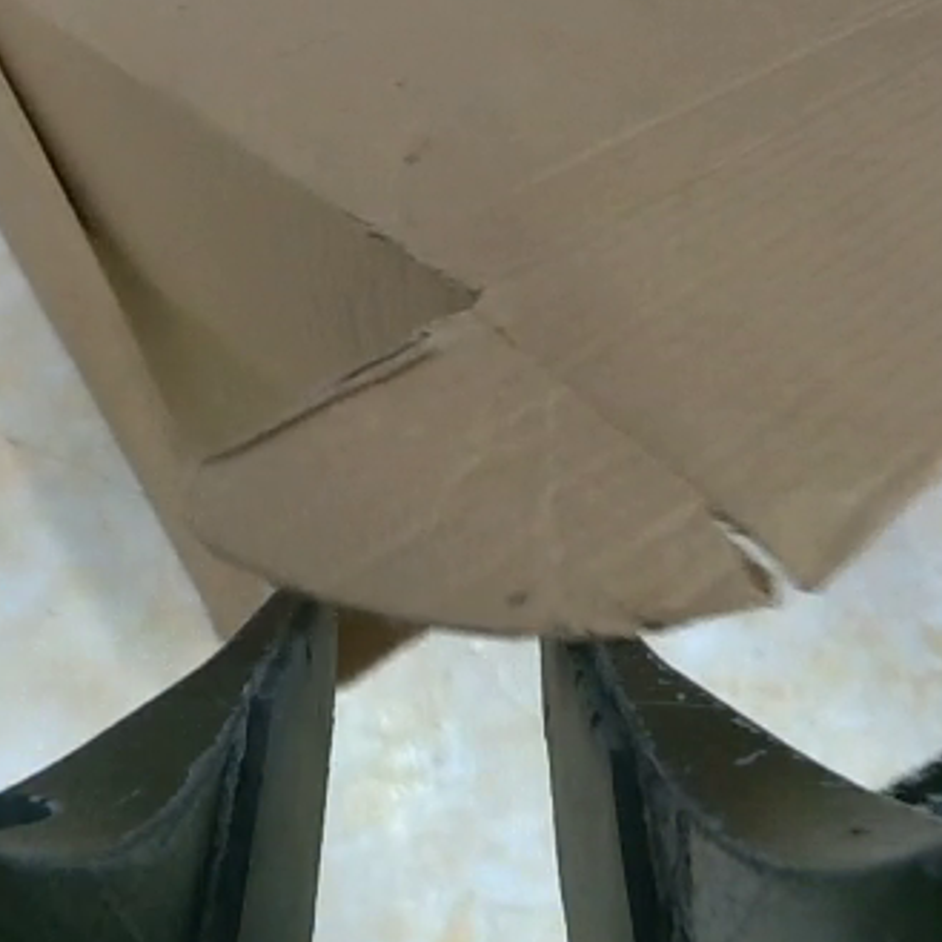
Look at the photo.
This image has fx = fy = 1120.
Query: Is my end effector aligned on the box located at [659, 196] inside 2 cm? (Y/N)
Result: N
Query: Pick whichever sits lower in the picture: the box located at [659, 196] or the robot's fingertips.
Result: the robot's fingertips
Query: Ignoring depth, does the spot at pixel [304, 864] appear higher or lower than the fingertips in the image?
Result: lower
